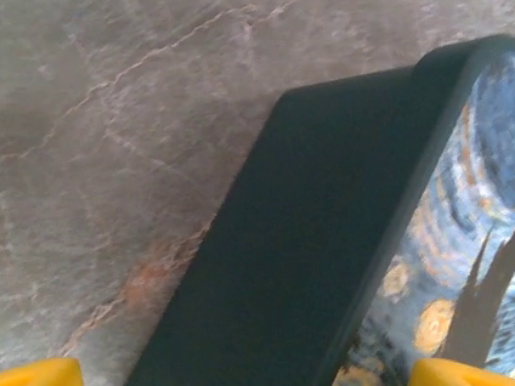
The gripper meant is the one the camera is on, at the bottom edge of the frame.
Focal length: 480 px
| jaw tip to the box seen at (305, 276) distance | 0.9 in |
